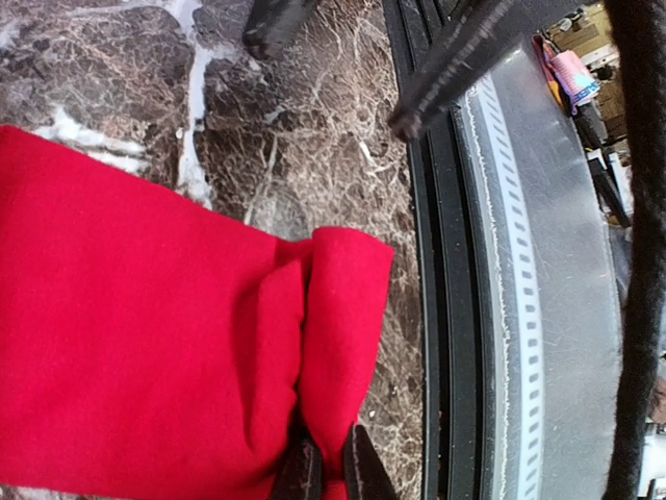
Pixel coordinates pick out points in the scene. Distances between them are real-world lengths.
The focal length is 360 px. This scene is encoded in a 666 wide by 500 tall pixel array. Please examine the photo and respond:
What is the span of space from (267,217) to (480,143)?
16.2 centimetres

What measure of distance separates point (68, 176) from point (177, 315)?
4.3 cm

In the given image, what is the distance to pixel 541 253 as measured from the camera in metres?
0.229

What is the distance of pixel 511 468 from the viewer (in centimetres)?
15.5

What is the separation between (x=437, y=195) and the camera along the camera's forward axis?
167 millimetres

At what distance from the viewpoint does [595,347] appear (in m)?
0.293

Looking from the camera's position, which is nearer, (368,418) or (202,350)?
(202,350)

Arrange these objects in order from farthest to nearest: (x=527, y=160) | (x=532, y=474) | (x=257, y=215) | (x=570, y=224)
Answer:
(x=570, y=224)
(x=527, y=160)
(x=532, y=474)
(x=257, y=215)

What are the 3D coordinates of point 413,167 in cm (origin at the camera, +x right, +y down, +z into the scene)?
(4.1, -3.9, 16.0)

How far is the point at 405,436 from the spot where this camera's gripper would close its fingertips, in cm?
4.6

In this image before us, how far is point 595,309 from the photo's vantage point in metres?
0.314

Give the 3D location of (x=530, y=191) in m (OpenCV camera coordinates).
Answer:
(0.160, -0.047, 0.244)

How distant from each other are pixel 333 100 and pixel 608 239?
1.902ft

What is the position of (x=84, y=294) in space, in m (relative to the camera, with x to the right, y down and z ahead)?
(-0.052, 0.009, 0.066)

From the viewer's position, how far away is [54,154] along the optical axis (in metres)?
0.067

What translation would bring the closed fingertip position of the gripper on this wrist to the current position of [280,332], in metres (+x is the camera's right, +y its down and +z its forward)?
(-0.014, -0.031, 0.001)

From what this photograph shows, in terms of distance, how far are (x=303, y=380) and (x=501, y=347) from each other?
125 millimetres

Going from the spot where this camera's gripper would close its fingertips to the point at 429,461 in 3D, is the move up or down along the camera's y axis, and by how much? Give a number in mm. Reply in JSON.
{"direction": "down", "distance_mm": 34}

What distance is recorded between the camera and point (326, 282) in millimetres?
93

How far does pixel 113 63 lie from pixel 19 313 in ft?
0.255

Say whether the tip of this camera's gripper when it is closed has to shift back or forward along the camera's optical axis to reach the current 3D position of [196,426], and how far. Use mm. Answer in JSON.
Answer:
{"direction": "back", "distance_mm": 17}

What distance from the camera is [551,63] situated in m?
0.463

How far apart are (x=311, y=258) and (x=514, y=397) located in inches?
5.87

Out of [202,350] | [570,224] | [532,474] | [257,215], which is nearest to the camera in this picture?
[202,350]

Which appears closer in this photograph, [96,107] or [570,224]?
[96,107]

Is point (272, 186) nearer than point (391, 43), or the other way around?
point (272, 186)

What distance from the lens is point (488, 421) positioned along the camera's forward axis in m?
0.154
